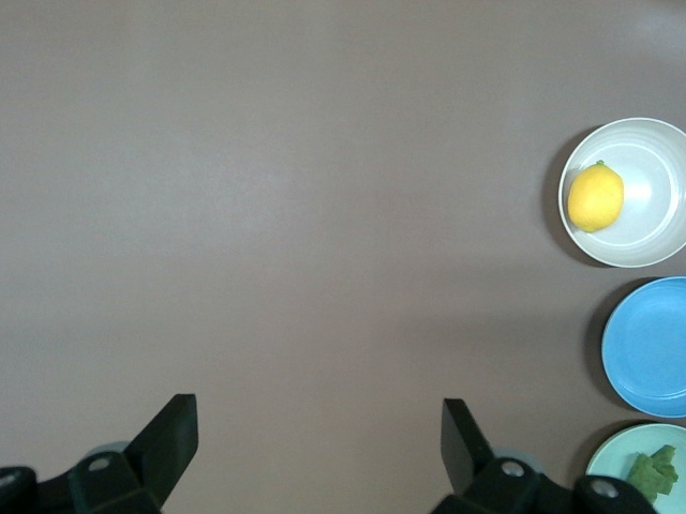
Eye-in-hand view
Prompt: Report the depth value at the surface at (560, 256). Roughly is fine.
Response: 58 cm

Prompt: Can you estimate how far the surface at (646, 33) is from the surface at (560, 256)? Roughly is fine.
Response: 32 cm

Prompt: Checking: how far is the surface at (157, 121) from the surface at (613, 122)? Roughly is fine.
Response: 61 cm

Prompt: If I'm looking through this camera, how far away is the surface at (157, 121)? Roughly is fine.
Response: 58 cm

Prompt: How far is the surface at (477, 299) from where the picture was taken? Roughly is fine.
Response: 59 cm

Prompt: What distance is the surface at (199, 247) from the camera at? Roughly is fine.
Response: 59 cm

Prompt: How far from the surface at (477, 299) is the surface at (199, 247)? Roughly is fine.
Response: 40 cm

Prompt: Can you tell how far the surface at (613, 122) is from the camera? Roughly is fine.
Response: 54 cm

